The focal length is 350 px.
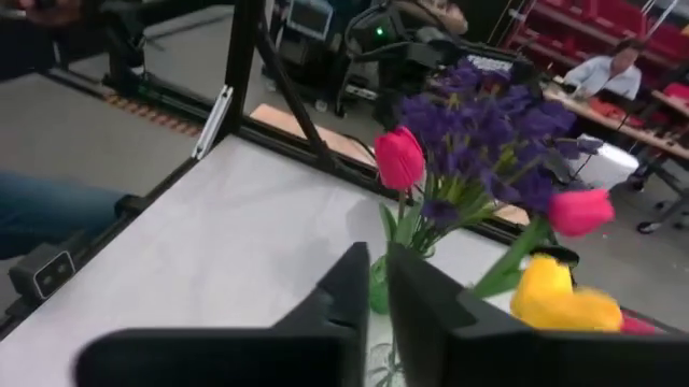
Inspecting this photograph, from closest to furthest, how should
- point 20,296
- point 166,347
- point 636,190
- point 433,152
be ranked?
point 166,347 < point 433,152 < point 20,296 < point 636,190

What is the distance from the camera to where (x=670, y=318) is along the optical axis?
226.2 centimetres

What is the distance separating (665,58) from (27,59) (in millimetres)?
5468

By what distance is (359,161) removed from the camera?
2.594 ft

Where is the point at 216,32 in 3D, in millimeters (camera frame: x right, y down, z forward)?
(-1273, -1598, 3394)

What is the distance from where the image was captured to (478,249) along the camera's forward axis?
2.337 feet

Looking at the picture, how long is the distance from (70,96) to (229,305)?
2230mm

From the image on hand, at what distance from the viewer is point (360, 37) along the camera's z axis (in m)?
0.54

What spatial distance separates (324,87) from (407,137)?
2.82 meters

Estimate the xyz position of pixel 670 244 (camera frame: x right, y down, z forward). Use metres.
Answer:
(2.932, 0.447, 3.123)

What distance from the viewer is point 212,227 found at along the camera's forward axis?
1.750 ft

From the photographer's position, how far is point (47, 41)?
6.672ft

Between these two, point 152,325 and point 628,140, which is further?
point 628,140

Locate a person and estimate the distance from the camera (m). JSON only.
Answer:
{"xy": [619, 58], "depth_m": 2.909}

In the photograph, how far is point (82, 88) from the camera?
2076 mm

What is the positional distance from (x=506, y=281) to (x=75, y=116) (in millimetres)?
2311

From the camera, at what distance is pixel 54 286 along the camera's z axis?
0.39 metres

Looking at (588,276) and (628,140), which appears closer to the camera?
(588,276)
